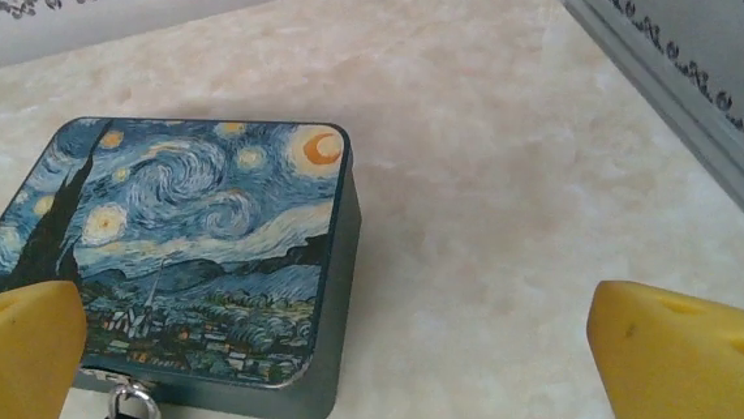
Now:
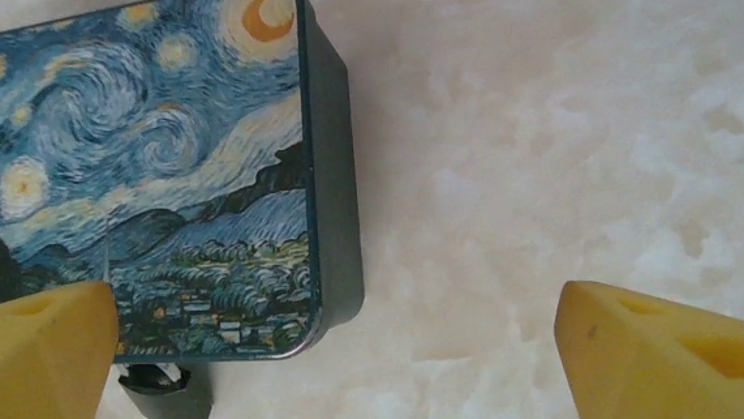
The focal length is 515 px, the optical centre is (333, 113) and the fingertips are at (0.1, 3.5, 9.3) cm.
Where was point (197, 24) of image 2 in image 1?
[271, 143]
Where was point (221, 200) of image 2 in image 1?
[256, 262]
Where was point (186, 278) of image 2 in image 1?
[213, 313]
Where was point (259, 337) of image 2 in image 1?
[259, 368]
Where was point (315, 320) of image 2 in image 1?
[306, 363]
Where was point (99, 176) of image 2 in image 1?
[167, 228]
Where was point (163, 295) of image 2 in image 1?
[191, 323]
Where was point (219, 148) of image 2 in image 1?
[265, 226]
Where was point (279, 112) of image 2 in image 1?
[315, 211]
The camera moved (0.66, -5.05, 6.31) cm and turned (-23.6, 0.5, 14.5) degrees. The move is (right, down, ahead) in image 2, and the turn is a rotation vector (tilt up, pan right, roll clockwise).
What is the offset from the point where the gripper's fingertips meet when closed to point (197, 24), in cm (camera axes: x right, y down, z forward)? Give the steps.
In image 1: (271, 143)
Lens distortion: small
Without the rotation = (271, 143) rotated by (23.6, -0.5, -14.5) degrees = (245, -58)
Disparity in y = -58 − 24 = -82 px
Pixels from centre = -58 − 113 = -171 px
Depth = (focal length × move down − pixels from centre × move ahead) / disparity = (515 × (-5.05) − (-171) × 6.31) / (-82) = (-2600.75 − (-1079.01)) / (-82) = -1521.74 / (-82) = 18.6 cm
Right of the camera = (x − centre x) × depth / focal length = (197 − 333) × 18.6 / 515 = -4.9 cm
Down from the camera = (y − centre y) × depth / focal length = (24 − 113) × 18.6 / 515 = -3.2 cm
Offset = (right, down, depth) − fingertips = (-4.9, -3.2, 18.6) − (0.1, 3.5, 9.3) = (-5.0, -6.7, 9.3) cm
Between the fingers? no
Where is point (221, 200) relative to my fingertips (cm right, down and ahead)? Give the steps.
In image 1: (256, 262)
Lens distortion: small
Without the rotation = (256, 262) rotated by (23.6, -0.5, -14.5) degrees = (266, 62)
Disparity in y = 62 − 200 = -138 px
Pixels from centre = 62 − 113 = -51 px
Depth = (focal length × move down − pixels from centre × move ahead) / disparity = (515 × (-5.05) − (-51) × 6.31) / (-138) = (-2600.75 − (-321.81)) / (-138) = -2278.94 / (-138) = 16.5 cm
Right of the camera = (x − centre x) × depth / focal length = (221 − 333) × 16.5 / 515 = -3.6 cm
Down from the camera = (y − centre y) × depth / focal length = (200 − 113) × 16.5 / 515 = 2.8 cm
Offset = (right, down, depth) − fingertips = (-3.6, 2.8, 16.5) − (0.1, 3.5, 9.3) = (-3.7, -0.7, 7.2) cm
Between the fingers? no
